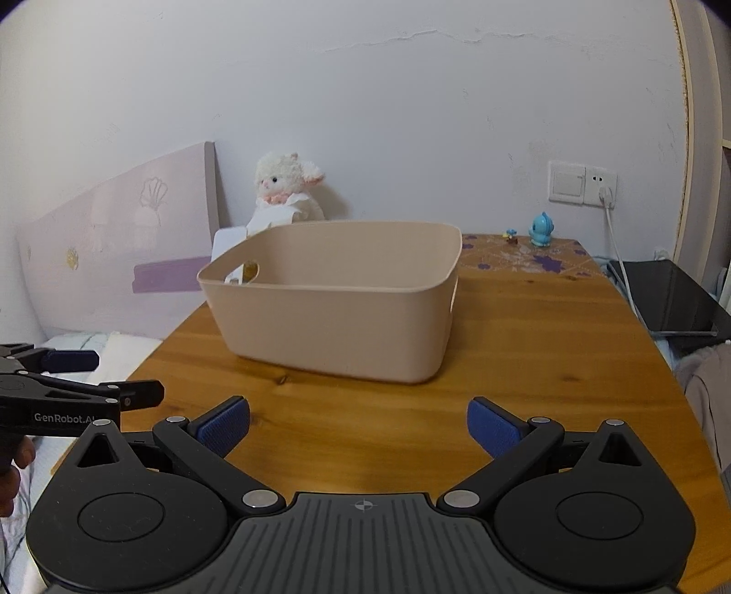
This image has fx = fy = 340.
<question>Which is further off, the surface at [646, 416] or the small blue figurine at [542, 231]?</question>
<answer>Looks like the small blue figurine at [542, 231].</answer>
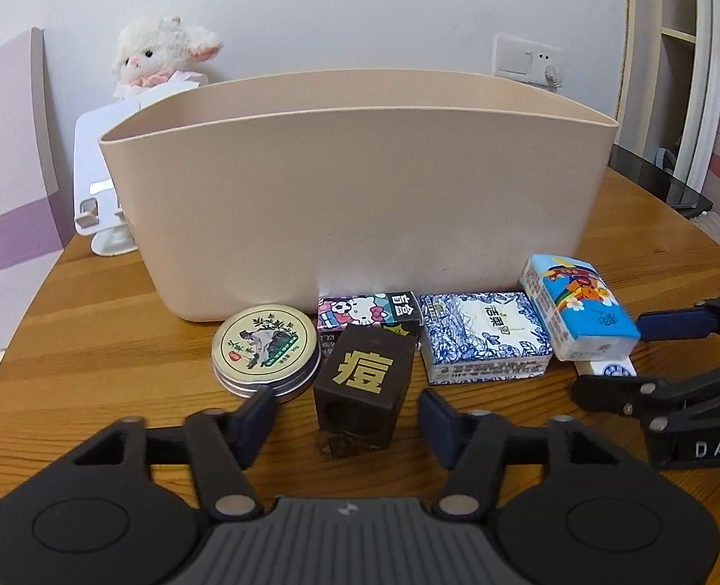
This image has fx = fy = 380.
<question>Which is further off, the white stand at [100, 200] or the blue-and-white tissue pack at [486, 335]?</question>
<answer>Looks like the white stand.</answer>
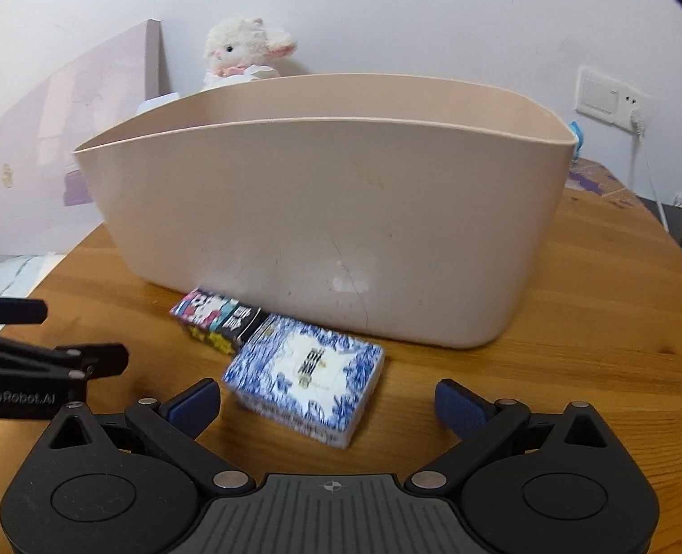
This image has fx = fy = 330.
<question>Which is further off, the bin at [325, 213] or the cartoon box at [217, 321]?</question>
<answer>Looks like the cartoon box.</answer>
